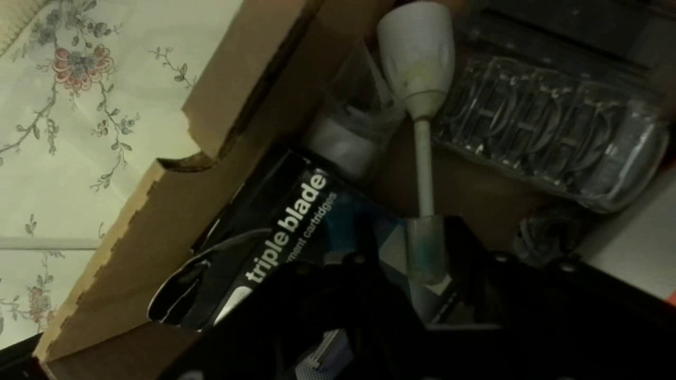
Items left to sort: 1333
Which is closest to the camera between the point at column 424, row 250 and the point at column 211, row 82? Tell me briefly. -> The point at column 211, row 82.
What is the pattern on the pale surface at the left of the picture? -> The pale surface has a floral pattern.
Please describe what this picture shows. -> The picture shows a dimly lit view into an open cardboard box holding assorted items, including black packaging, clear plastic pieces and a white object with a thin stem, with a floral-patterned surface visible beside it.
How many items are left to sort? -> There are 1333 items left to sort.
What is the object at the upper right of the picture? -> It is a clear, ridged plastic tray or package.
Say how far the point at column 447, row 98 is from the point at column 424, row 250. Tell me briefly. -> Best guess: 2.9 in.
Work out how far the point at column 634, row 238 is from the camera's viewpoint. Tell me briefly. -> Roughly 5.7 in.
